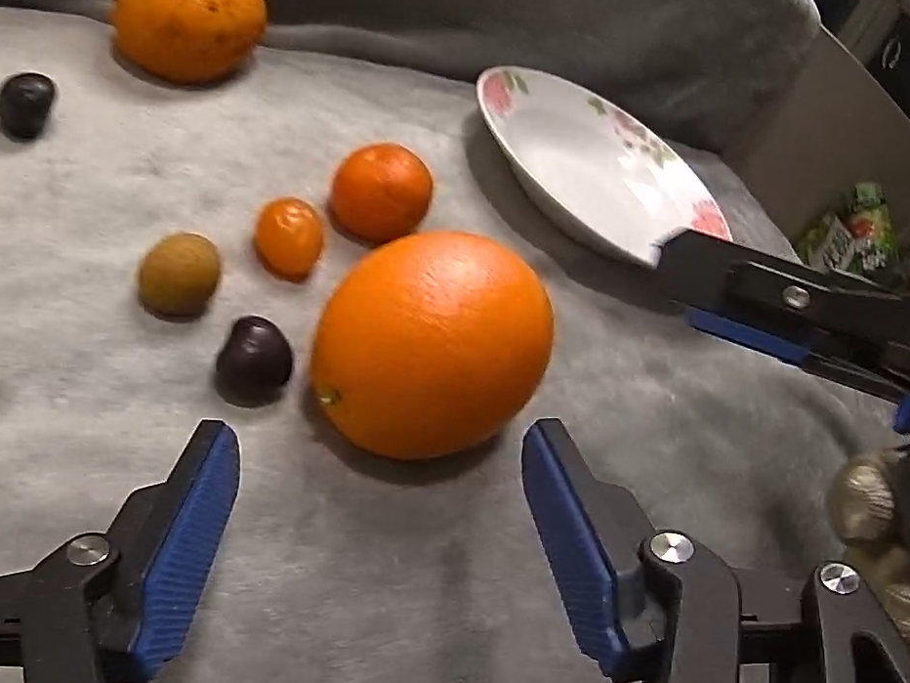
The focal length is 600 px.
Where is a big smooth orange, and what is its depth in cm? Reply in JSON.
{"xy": [433, 343], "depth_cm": 15.1}
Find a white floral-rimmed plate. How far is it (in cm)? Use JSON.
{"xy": [592, 175], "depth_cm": 35.5}
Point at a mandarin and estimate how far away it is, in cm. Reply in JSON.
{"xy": [382, 192], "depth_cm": 22.6}
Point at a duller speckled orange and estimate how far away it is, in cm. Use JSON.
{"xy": [188, 16], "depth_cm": 23.8}
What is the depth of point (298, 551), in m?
0.144
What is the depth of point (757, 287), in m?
0.123
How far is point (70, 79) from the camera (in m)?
0.239
